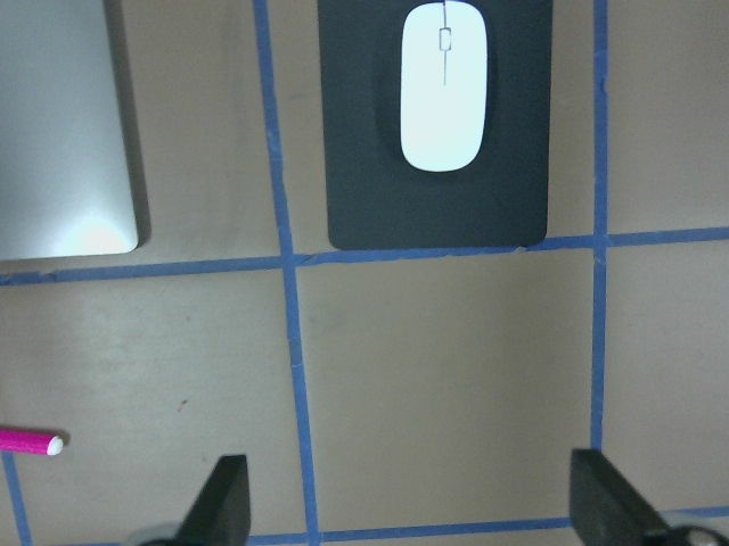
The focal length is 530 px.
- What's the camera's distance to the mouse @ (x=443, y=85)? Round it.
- 37 cm or so.
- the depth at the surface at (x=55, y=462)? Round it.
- About 44 cm from the camera.
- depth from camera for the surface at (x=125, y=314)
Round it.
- Depth: 41 cm.
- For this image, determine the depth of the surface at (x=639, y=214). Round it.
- It's about 40 cm away.
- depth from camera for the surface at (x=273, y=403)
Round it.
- I'd say 43 cm.
